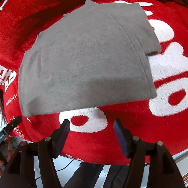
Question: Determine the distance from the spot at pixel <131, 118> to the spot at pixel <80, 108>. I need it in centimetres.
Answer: Around 9.5 centimetres, point to point.

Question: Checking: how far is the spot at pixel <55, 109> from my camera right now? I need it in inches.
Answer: It's 7.5 inches away.

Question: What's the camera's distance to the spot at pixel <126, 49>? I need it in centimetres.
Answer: The spot at pixel <126, 49> sits about 12.8 centimetres away.

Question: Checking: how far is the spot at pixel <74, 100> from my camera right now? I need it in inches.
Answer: I'd say 6.7 inches.

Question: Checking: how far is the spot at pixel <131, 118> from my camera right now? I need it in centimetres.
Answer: The camera is 13.7 centimetres from the spot at pixel <131, 118>.

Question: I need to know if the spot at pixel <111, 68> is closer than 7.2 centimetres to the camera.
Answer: No.

